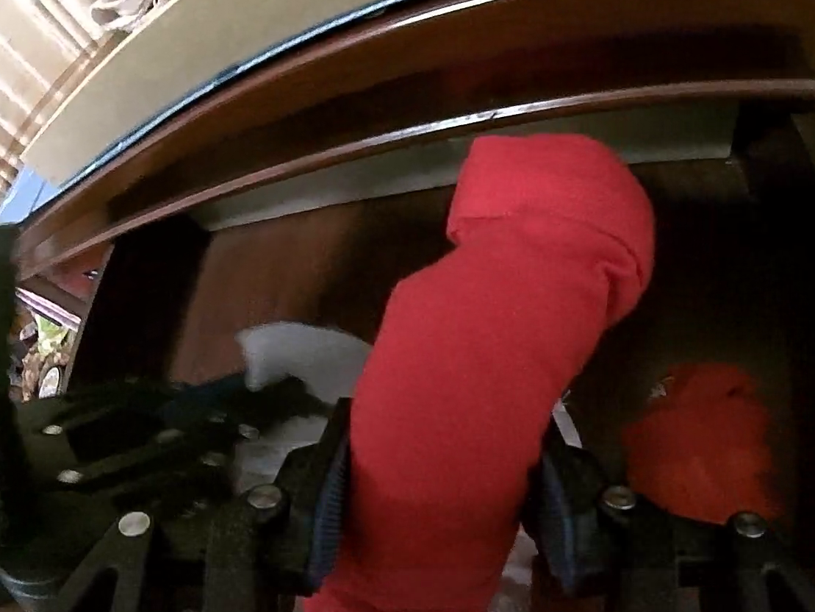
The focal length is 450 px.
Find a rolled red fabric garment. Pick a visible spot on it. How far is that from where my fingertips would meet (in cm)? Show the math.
Where the fingertips would meet: pixel (441, 419), depth ≈ 12.9 cm
Rolled red fabric garment: pixel (507, 302), depth ≈ 10.0 cm
Forward = object depth - fingertip depth = 10.0 - 12.9 = -2.9 cm
Right of the fingertips ≈ 1.4 cm
Down from the fingertips ≈ -3.5 cm
Distance = sqrt(forward^2 + right^2 + down^2) = sqrt((-2.9)^2 + 1.4^2 + (-3.5)^2) = 4.8 cm
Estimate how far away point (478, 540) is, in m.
0.085
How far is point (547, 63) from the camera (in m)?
0.108
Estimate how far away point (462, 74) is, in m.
0.115
